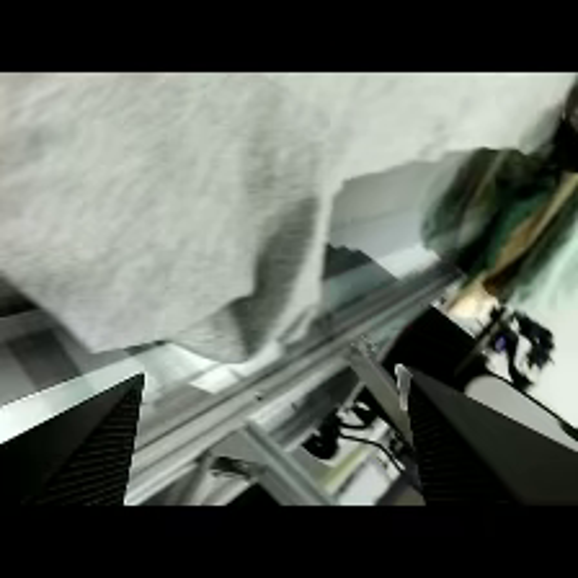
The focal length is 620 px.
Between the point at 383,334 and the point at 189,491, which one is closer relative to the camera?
the point at 189,491

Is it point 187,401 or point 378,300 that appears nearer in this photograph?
point 187,401

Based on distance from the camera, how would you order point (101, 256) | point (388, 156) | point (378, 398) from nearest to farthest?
point (101, 256)
point (388, 156)
point (378, 398)

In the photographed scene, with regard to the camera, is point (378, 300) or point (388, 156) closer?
point (388, 156)

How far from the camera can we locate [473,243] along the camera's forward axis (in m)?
0.802

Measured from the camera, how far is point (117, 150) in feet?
0.632

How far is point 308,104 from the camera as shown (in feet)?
0.884

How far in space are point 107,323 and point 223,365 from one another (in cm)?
16.1

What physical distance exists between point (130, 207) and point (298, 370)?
304mm

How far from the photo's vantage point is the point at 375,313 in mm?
608

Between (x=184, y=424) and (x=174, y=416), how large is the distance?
1.6 centimetres

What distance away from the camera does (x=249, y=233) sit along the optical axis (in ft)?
0.951

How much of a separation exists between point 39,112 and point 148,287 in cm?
9.5

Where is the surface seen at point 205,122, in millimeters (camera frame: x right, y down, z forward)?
(-23, -63, 220)

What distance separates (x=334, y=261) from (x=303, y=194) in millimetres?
160

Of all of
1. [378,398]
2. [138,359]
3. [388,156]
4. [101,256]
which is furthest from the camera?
[378,398]

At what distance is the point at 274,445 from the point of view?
42.5 cm

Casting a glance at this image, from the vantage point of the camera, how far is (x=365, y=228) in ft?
1.560

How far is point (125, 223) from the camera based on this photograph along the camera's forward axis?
214mm

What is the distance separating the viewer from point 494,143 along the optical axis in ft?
1.669

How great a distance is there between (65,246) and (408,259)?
1.507 feet

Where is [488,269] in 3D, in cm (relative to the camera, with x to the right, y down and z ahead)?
(31.3, -4.2, 88.2)

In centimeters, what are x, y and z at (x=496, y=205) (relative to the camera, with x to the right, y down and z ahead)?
(28.4, -11.7, 77.2)
